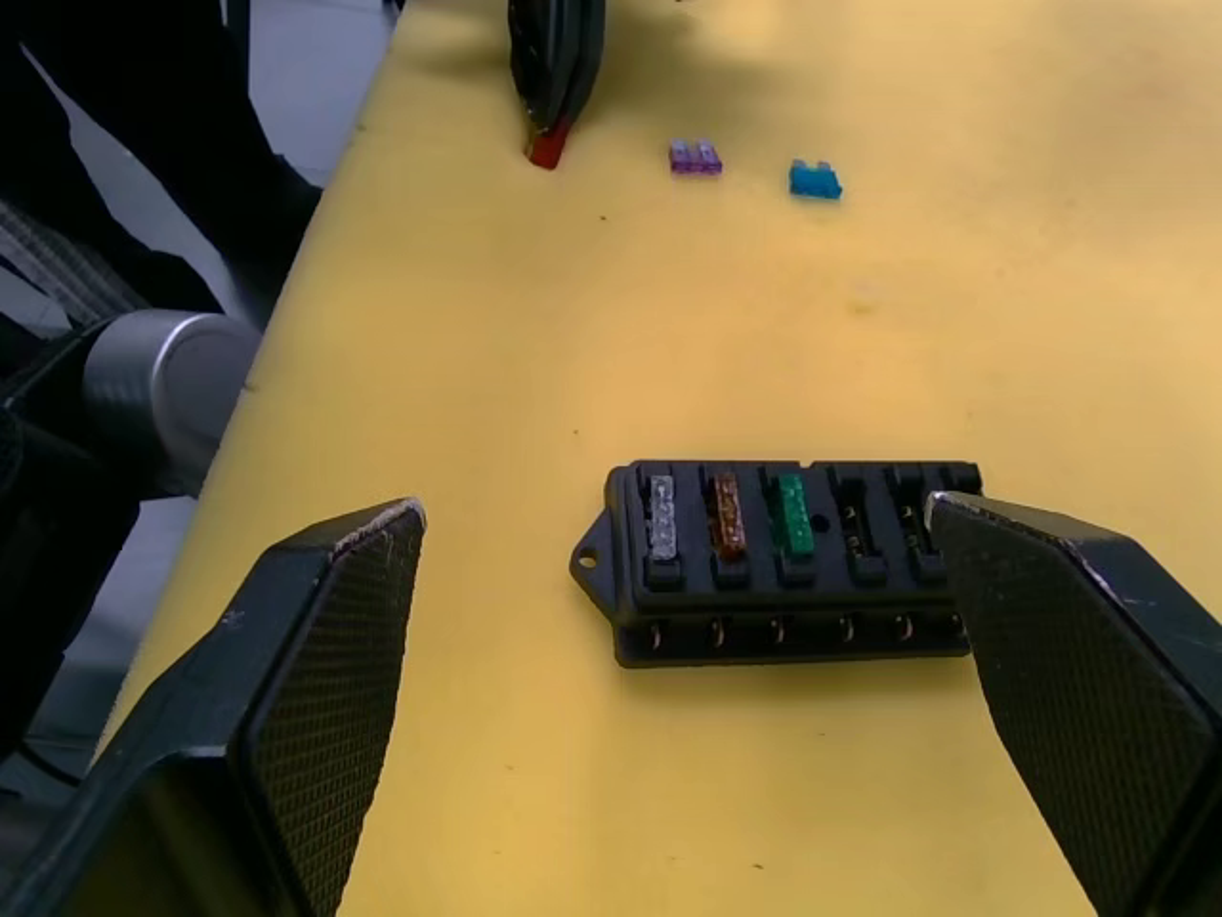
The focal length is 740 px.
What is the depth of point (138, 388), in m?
0.335
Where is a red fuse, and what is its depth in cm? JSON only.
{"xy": [728, 511], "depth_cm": 16.9}
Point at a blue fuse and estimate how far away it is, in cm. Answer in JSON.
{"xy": [808, 180], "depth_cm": 27.2}
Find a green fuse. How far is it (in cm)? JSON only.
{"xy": [795, 526], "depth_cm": 16.9}
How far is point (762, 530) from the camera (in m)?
0.173
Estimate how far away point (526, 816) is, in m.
0.162
